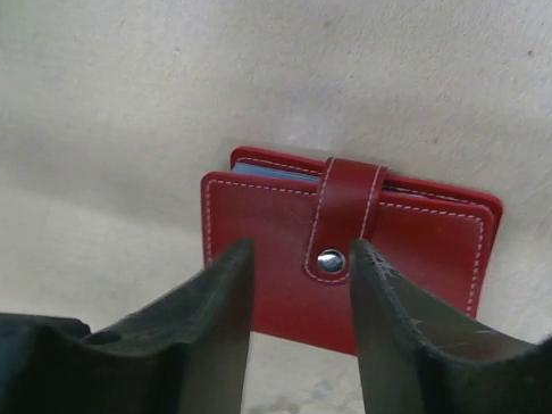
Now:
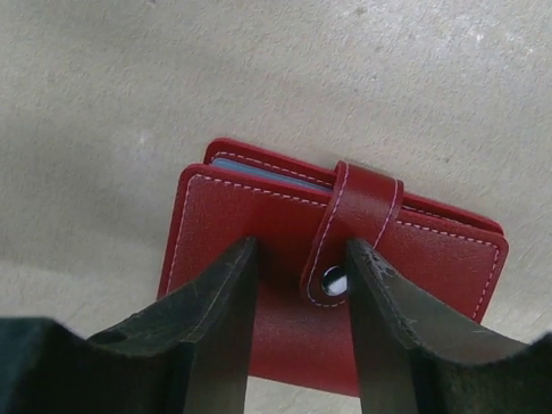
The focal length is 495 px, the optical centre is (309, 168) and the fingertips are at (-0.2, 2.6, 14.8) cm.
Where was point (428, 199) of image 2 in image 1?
[422, 179]
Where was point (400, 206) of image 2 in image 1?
[385, 191]
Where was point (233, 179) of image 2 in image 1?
[239, 180]
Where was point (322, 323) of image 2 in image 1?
[322, 297]
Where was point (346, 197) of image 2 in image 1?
[333, 188]
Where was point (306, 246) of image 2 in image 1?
[304, 230]
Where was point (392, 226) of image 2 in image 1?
[380, 210]
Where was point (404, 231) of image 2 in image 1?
[396, 212]
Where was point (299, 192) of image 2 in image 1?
[293, 186]
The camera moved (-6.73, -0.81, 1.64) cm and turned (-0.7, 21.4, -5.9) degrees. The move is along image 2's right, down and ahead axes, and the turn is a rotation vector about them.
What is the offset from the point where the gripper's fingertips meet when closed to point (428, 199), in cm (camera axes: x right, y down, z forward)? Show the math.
In image 1: (422, 179)
Lens distortion: small
Corrected for the turn = (422, 179) rotated by (0.7, -21.4, 5.9) degrees = (234, 175)
Disparity in x = 234 − 428 = -194 px
Pixels from centre = 234 − 309 = -75 px
Depth = (focal length × move right − pixels from centre × move ahead) ÷ disparity = (495 × (-6.73) − (-75) × 1.64) ÷ (-194) = (-3331.35 − (-123)) ÷ (-194) = -3208.35 ÷ (-194) = 16.5 cm
Right of the camera = (x − centre x) × depth ÷ focal length = (428 − 309) × 16.5 ÷ 495 = 4.0 cm
Down from the camera = (y − centre y) × depth ÷ focal length = (199 − 168) × 16.5 ÷ 495 = 1.0 cm
Offset = (right, down, depth) − fingertips = (4.0, 1.0, 16.5) − (-0.2, 2.6, 14.8) = (4.2, -1.6, 1.7) cm
Is that point where the fingertips would close? no
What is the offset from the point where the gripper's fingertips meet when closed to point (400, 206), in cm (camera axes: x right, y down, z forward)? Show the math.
In image 1: (385, 191)
Lens distortion: small
Corrected for the turn = (385, 191) rotated by (0.7, -21.4, 5.9) degrees = (196, 183)
Disparity in x = 196 − 400 = -204 px
Pixels from centre = 196 − 309 = -113 px
Depth = (focal length × move right − pixels from centre × move ahead) ÷ disparity = (495 × (-6.73) − (-113) × 1.64) ÷ (-204) = (-3331.35 − (-185.32)) ÷ (-204) = -3146.03 ÷ (-204) = 15.4 cm
Right of the camera = (x − centre x) × depth ÷ focal length = (400 − 309) × 15.4 ÷ 495 = 2.8 cm
Down from the camera = (y − centre y) × depth ÷ focal length = (206 − 168) × 15.4 ÷ 495 = 1.2 cm
Offset = (right, down, depth) − fingertips = (2.8, 1.2, 15.4) − (-0.2, 2.6, 14.8) = (3.0, -1.4, 0.6) cm
Is that point where the fingertips would close? maybe
